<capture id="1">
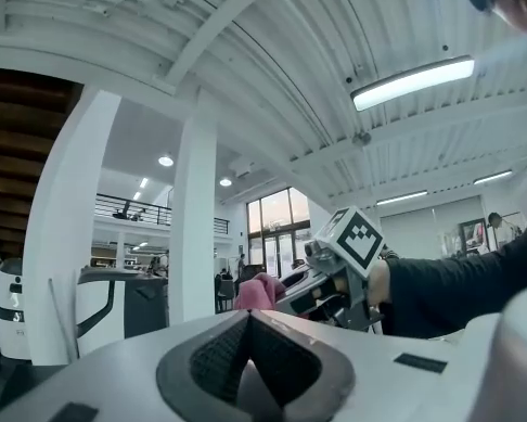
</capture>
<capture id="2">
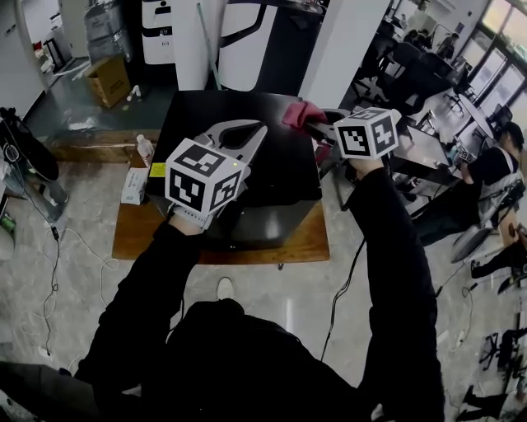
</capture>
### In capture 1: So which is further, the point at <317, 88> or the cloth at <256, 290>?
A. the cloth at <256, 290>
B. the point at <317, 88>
B. the point at <317, 88>

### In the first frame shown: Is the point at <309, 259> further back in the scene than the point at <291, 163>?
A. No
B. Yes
A. No

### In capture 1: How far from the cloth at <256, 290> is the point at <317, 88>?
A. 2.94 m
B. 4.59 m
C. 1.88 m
C. 1.88 m

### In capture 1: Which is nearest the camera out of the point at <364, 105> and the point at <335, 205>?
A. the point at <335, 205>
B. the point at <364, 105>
B. the point at <364, 105>

